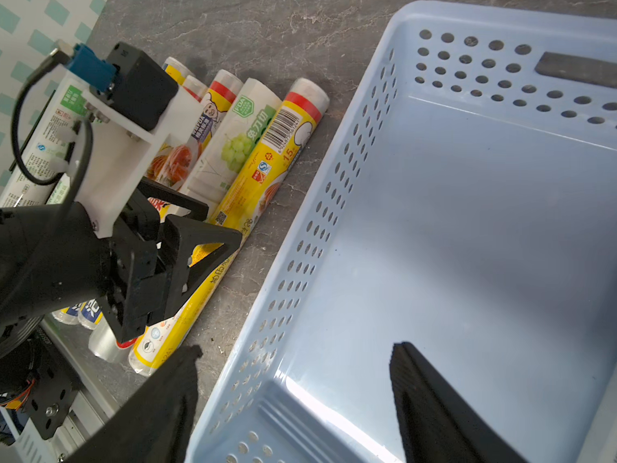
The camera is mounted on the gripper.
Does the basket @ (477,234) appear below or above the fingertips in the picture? above
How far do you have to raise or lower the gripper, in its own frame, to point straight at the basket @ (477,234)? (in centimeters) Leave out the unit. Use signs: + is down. 2.5
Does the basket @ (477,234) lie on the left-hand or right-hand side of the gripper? right
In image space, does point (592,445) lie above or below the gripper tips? below
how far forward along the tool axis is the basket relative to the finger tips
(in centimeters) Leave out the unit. 12.6
